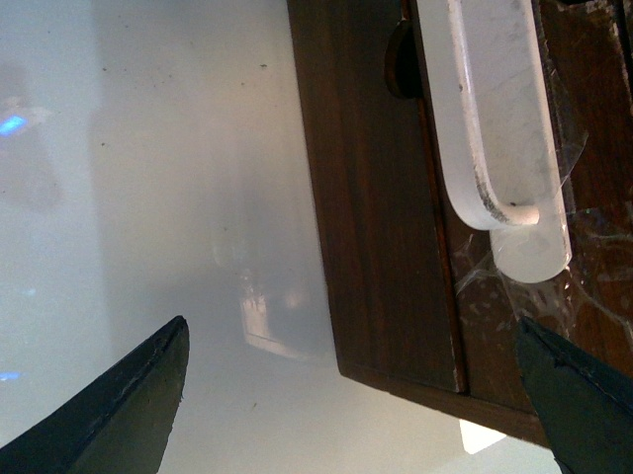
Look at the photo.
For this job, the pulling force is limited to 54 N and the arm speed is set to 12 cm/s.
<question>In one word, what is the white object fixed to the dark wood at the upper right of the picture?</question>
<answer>Handle</answer>
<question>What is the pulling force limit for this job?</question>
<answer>The pulling force is limited to 54 N.</answer>
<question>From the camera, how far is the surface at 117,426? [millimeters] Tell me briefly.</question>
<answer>From the lens, the surface at 117,426 is about 70 mm away.</answer>
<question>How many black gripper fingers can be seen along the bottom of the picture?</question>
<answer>Two black gripper fingers can be seen.</answer>
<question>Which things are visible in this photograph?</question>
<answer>The photograph shows a dark brown wooden piece of furniture, a white handle, clear tape, a pale glossy surface and black gripper fingers.</answer>
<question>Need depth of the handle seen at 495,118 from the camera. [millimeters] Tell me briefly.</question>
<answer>The handle seen at 495,118 is at a depth of 142 mm.</answer>
